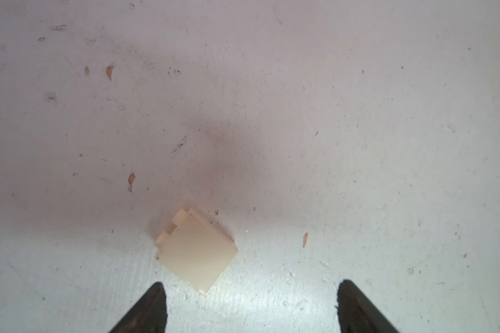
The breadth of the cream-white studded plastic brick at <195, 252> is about 4 centimeters.
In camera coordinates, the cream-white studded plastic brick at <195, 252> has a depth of 14 centimeters.
